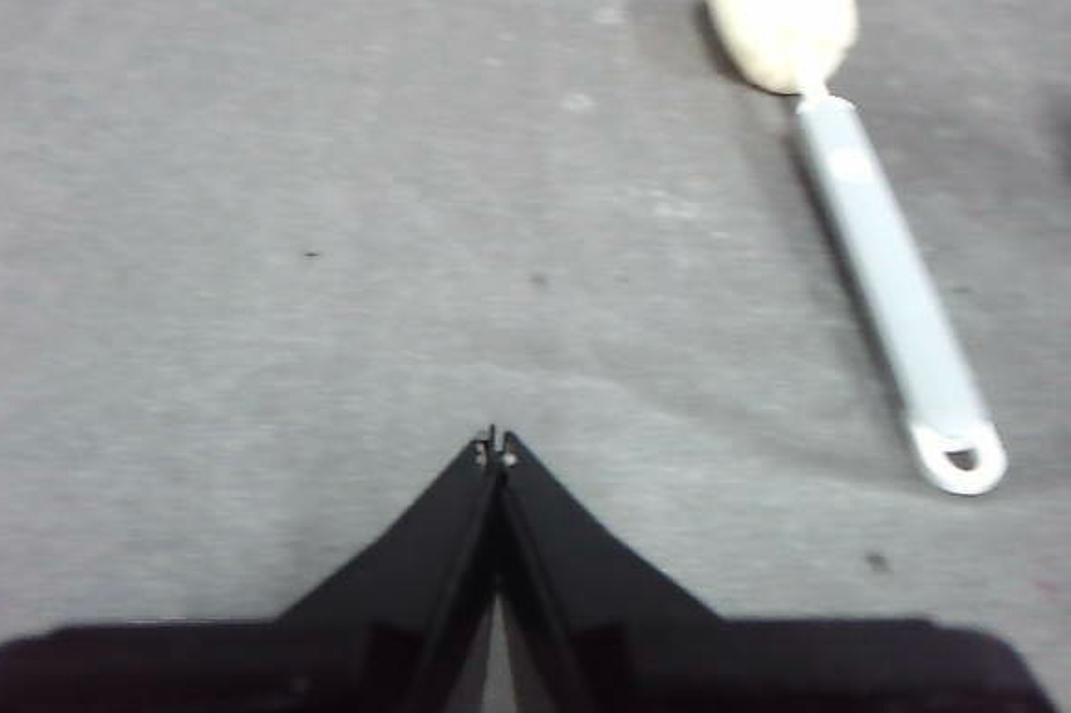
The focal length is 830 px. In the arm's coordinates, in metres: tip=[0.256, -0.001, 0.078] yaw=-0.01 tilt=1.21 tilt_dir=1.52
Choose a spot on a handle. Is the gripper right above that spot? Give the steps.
Handle: at (946, 419)
Where the gripper would land: (460, 650)
Gap right in the image ≈ 0.130 m
Gap up in the image ≈ 0.067 m
Image right, in the arm's axes = (cos(yaw), sin(yaw)) = (cos(-0.01), sin(-0.01)) = (1.000, -0.010)
Image up, in the arm's axes = (-sin(yaw), cos(yaw)) = (0.010, 1.000)
Move = gap right × image right + gap up × image up = 0.130 × (1.000, -0.010) + 0.067 × (0.010, 1.000) = (0.131, 0.066) m
Target = tip + move = (0.256, -0.001) + (0.131, 0.066) = (0.387, 0.065) m
Distance to move = √(0.131² + 0.066²) = 0.147 m
Lined up (within 0.02 m)? 0.147 ≥ 0.02, so no
